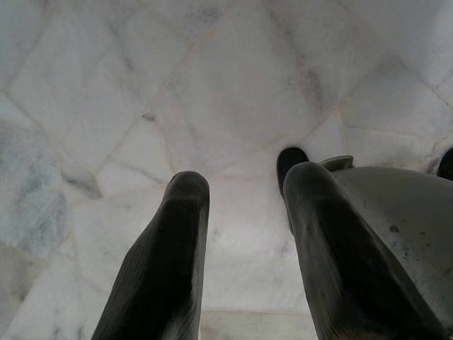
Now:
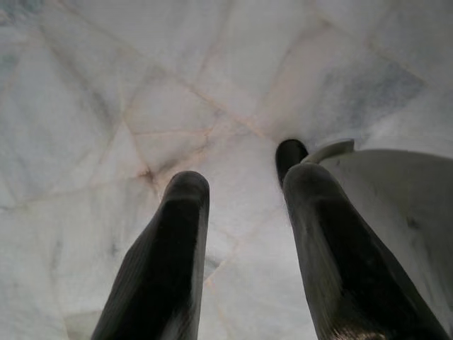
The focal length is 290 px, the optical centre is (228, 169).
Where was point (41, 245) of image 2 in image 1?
out of view
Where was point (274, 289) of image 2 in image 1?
hidden
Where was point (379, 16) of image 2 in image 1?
out of view
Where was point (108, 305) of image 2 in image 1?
on the gripper
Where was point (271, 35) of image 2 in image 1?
out of view
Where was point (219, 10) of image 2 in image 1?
out of view
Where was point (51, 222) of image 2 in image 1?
out of view
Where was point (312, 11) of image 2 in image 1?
out of view
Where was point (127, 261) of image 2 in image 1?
on the gripper
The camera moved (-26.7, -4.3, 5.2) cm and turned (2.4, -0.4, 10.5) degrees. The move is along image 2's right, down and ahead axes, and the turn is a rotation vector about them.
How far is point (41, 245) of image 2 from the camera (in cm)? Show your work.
Same point in image 1: out of view, so can't triangulate
Estimated depth: about 71.9 cm
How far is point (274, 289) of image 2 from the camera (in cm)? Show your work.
Same point in image 1: hidden, so can't triangulate
Estimated depth: about 63.1 cm
